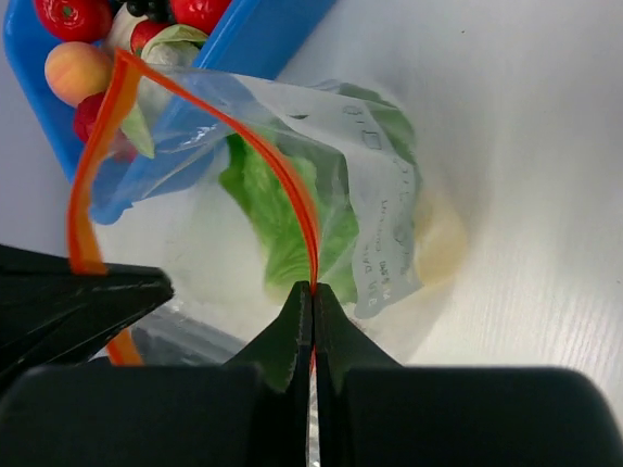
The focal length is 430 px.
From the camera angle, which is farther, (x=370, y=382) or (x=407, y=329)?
(x=407, y=329)

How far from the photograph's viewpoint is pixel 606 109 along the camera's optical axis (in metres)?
0.293

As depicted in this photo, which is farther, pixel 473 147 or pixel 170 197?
pixel 170 197

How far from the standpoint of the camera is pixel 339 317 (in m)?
0.109

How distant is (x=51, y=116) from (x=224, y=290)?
287 millimetres

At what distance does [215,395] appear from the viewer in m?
0.033

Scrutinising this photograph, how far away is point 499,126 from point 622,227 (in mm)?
114

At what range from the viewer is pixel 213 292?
55.0 centimetres

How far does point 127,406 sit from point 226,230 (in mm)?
498

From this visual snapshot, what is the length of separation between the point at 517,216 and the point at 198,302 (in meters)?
0.408

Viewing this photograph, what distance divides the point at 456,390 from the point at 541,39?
356 mm

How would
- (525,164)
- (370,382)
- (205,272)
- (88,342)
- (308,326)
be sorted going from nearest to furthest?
(370,382)
(308,326)
(88,342)
(525,164)
(205,272)

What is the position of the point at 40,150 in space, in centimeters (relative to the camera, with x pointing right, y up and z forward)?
(-44.1, 13.5, 69.3)

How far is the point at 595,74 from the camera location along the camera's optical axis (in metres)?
0.294

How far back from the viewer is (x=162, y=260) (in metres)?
0.603

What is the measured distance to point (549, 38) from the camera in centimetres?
30.7

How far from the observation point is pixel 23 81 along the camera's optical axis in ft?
1.684

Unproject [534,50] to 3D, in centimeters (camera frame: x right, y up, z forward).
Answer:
(16.7, 13.7, 31.4)

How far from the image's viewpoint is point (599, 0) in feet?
0.945

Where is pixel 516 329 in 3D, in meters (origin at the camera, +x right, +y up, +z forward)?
(0.168, -0.079, 0.344)

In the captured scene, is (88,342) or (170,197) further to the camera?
(170,197)

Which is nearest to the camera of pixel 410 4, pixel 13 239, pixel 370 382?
pixel 370 382
